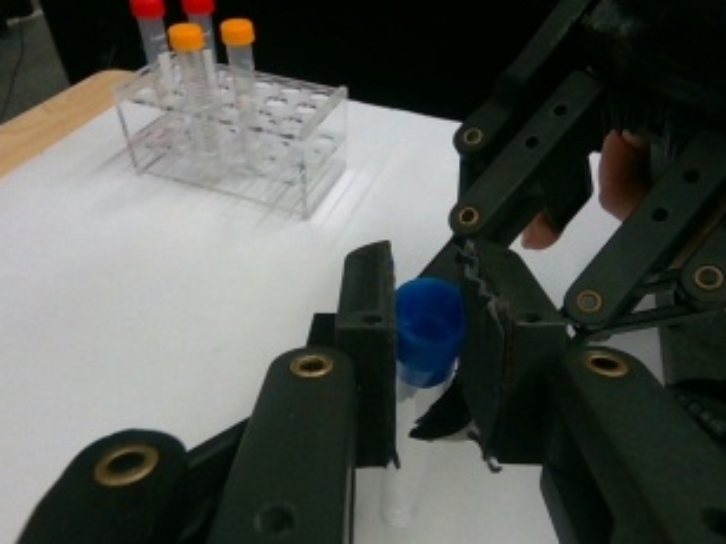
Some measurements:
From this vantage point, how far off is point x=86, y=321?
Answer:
Approximately 31.3 cm.
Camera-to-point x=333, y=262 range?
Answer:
Approximately 35.8 cm.
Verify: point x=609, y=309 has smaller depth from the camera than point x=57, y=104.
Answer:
Yes.
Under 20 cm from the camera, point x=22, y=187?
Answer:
No.
